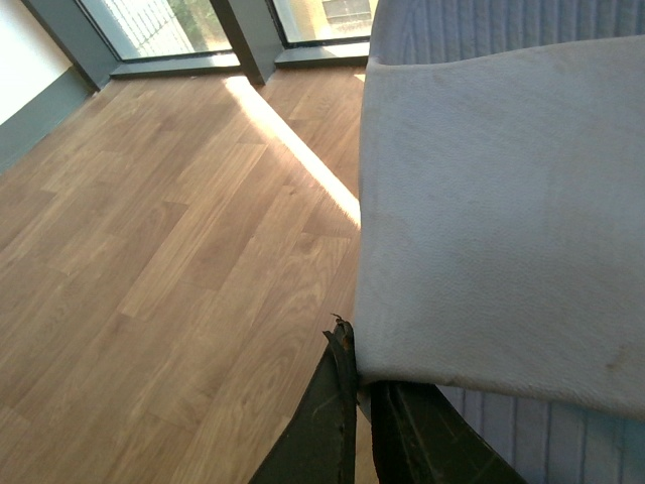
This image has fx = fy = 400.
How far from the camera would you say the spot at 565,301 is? Approximately 2.9 in.
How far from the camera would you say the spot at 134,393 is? Approximately 31.1 in.
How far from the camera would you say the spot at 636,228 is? Approximately 3.0 in.
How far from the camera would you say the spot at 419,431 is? Approximately 2.6 in.
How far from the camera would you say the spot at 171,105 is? Approximately 62.3 in.
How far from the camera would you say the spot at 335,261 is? Approximately 33.1 in.
